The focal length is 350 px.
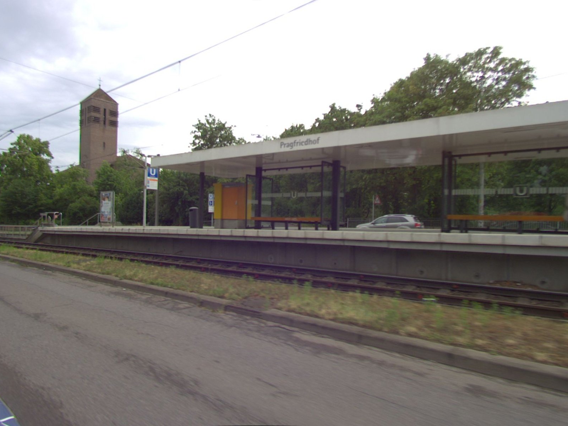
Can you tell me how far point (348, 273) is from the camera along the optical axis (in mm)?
10031

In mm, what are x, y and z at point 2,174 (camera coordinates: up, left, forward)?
(7268, 54770, 65208)

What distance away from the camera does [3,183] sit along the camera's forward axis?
6246 centimetres

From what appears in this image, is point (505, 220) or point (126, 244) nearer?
point (505, 220)

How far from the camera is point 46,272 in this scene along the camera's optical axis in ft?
33.1

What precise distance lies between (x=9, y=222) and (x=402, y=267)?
2978 inches

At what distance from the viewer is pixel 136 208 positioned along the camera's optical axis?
1964 inches

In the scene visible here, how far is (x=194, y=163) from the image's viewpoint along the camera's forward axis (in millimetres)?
13635

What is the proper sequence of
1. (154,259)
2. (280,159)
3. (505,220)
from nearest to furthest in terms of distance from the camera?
(505,220) → (280,159) → (154,259)

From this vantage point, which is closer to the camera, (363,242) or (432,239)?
(432,239)

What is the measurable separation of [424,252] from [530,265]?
6.92 ft

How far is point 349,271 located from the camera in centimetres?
1019

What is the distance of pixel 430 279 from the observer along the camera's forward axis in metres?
9.04

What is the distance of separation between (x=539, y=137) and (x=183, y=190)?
39.8m

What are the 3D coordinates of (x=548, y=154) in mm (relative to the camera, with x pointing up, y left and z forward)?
(1688, -7843, 11143)

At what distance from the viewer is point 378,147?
10.2 m

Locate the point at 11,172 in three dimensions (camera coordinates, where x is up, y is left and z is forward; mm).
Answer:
(7558, 52249, 64386)

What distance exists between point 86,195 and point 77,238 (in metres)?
53.8

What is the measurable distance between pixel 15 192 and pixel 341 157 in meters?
70.3

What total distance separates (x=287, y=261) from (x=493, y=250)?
5.75 m

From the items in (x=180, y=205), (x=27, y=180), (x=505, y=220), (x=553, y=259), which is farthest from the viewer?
(x=27, y=180)

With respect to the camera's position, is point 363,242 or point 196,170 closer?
point 363,242

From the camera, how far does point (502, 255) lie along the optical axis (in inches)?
321
